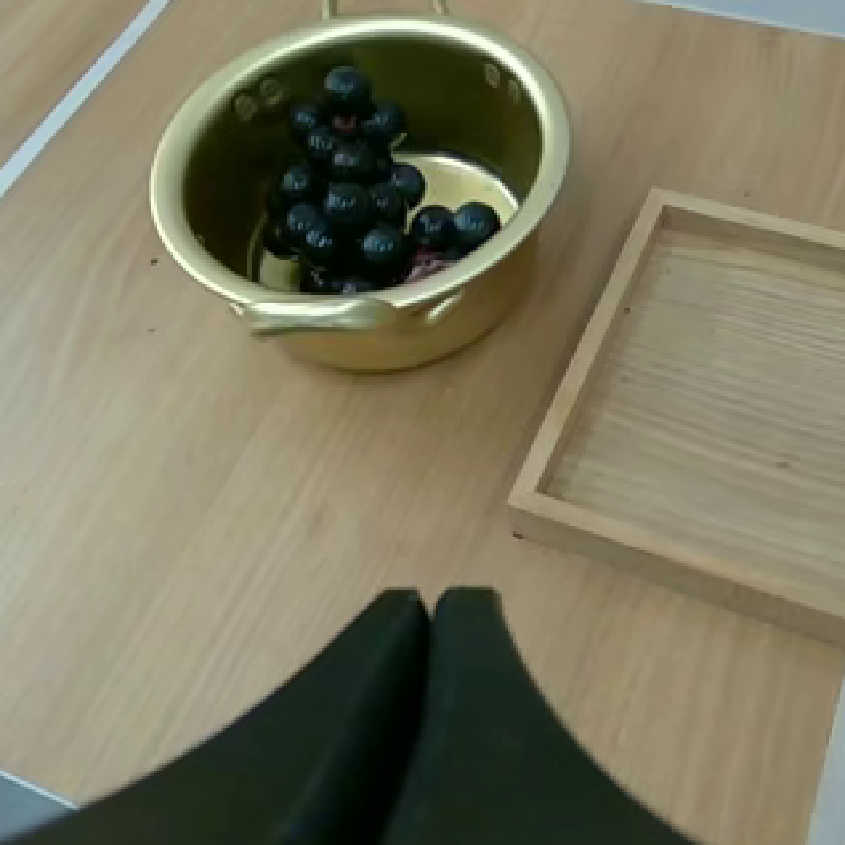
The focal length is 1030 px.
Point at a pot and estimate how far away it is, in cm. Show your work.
Position in the image: (487, 112)
Opposite edges: (244, 54), (509, 308)
Size in the image = √((509 − 244)² + (308 − 54)²) = 367 px
Actual size ≈ 15.9 cm
Depth = focal length × actual size ÷ size in the image = 1030 × 15.9 ÷ 367 = 44.6 cm
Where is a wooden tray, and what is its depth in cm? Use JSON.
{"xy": [790, 418], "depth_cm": 39.0}
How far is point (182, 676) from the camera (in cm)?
36.0
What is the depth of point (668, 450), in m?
0.39
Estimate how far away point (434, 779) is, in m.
0.07
